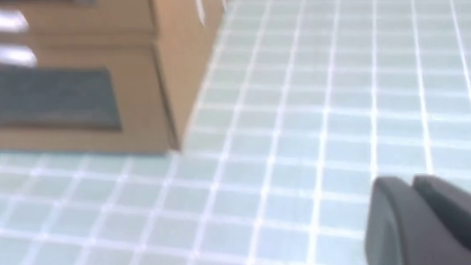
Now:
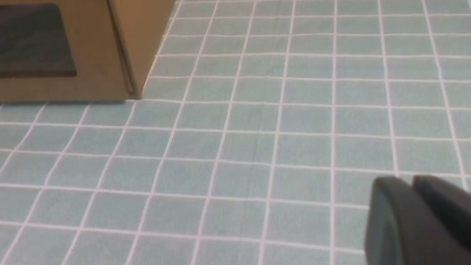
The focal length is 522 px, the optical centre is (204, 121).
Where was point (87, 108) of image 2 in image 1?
[129, 159]
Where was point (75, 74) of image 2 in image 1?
[120, 129]
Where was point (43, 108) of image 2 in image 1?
[86, 157]
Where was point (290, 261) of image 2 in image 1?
out of view
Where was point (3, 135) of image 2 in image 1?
[50, 185]
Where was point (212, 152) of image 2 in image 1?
[252, 215]
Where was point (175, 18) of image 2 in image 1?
[214, 66]
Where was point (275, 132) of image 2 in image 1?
[315, 196]
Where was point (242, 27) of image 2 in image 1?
[279, 78]
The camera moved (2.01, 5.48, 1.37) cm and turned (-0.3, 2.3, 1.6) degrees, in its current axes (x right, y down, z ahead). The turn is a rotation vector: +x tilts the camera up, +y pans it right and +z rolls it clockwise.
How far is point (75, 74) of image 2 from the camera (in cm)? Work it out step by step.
In image 1: (120, 129)
Lens distortion: small
With the camera's turn undone = (120, 129) rotated by (0.3, -2.3, -1.6) degrees = (99, 129)
Shift in y = 129 - 74 = 55 px
Pixels from centre = 129 - 121 = 8 px
Depth = (focal length * move down - pixels from centre * move ahead) / shift = (522 * 5.48 - 8 * 1.37) / 55 = (2860.56 - 10.96) / 55 = 2849.6 / 55 = 51.8 cm
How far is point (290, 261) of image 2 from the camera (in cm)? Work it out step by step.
In image 1: out of view, so can't triangulate
Depth by eye ~ 37.2 cm
